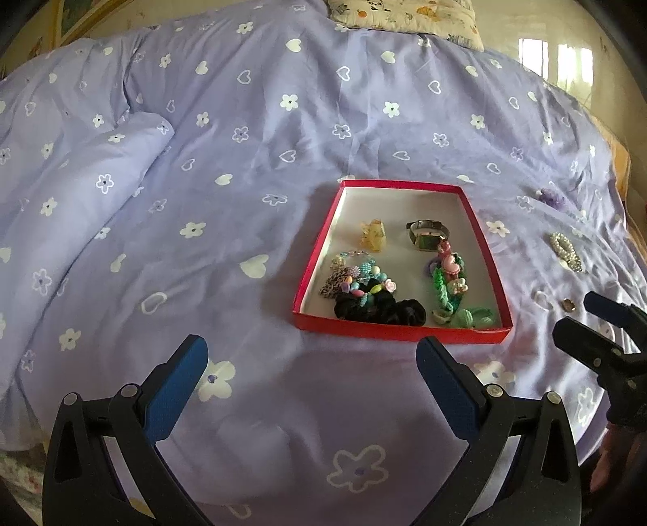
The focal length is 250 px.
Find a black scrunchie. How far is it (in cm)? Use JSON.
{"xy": [387, 311], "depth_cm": 21.7}
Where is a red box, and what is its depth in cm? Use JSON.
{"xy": [318, 324], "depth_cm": 22.4}
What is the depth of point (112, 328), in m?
0.228
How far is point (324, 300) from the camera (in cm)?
26.1
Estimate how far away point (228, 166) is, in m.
0.491
